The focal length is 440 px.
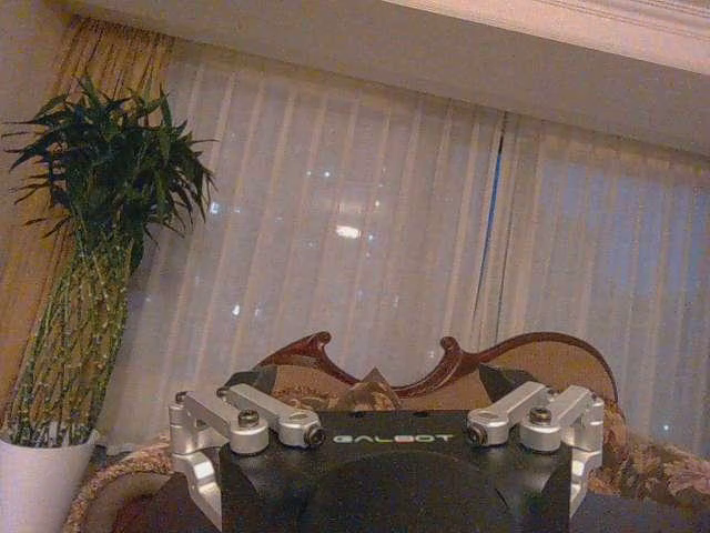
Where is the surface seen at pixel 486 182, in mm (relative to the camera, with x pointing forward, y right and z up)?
(2696, 801, 552)

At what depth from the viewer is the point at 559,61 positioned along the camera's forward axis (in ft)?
6.42

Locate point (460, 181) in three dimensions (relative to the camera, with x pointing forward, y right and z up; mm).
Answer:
(2678, 639, 555)

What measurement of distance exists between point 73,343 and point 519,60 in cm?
229.7

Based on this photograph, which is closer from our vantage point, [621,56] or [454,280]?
[621,56]

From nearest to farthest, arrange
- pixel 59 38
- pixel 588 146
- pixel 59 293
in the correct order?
pixel 59 293 < pixel 59 38 < pixel 588 146

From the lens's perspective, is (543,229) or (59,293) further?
(543,229)

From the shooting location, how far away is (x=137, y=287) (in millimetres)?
2459

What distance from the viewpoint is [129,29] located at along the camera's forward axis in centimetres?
246.8

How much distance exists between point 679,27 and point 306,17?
161.6cm

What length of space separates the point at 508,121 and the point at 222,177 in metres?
1.81

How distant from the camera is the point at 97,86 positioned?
7.755ft

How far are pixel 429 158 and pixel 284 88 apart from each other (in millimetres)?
978

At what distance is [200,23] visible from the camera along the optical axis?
2254mm

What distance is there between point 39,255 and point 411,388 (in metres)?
2.04

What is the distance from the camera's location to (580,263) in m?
2.72

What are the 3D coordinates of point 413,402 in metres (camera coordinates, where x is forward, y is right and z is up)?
(1.886, 0.244, -0.562)

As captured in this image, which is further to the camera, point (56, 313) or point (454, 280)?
point (454, 280)

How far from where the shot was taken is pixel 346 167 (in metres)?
2.63

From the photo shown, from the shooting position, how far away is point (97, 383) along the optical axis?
183.5 centimetres

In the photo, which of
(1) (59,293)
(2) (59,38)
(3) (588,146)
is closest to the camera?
(1) (59,293)

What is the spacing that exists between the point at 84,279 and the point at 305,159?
1378 millimetres

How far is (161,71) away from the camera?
2493 mm
